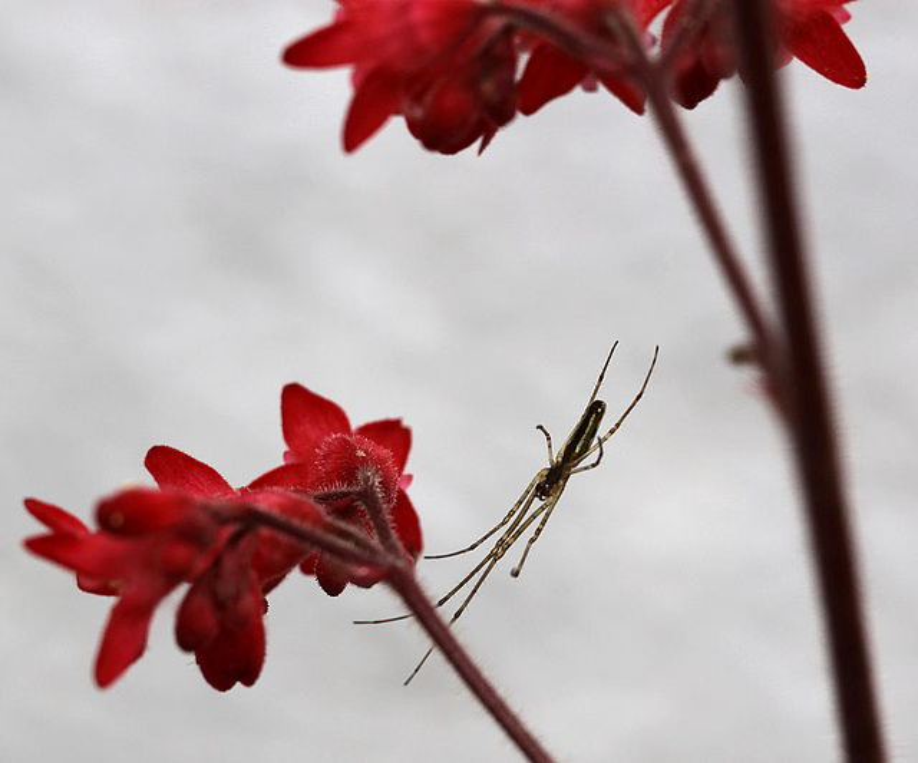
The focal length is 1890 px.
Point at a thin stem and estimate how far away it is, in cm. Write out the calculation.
Pixel: (709, 218)
Opposite edges: (634, 35), (783, 410)
Size in pixels = √((783 − 634)² + (410 − 35)²) = 404 px
Actual size ≈ 2.1 cm
Depth = focal length × actual size ÷ size in pixels = 1890 × 2.1 ÷ 404 = 9.8 cm
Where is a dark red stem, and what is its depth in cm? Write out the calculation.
Pixel: (408, 594)
Opposite edges: (258, 508), (551, 760)
Size in pixels = √((551 − 258)² + (760 − 508)²) = 386 px
Actual size ≈ 2.5 cm
Depth = focal length × actual size ÷ size in pixels = 1890 × 2.5 ÷ 386 = 12.2 cm
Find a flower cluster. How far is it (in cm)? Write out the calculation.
Pixel: (238, 537)
Opposite edges: (81, 588), (402, 471)
Size in pixels = √((402 − 81)² + (588 − 471)²) = 342 px
Actual size ≈ 2.2 cm
Depth = focal length × actual size ÷ size in pixels = 1890 × 2.2 ÷ 342 = 12.2 cm
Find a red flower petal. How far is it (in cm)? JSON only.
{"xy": [234, 654], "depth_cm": 12.6}
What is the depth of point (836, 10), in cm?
13.2
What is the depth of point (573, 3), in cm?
10.8
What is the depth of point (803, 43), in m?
0.132
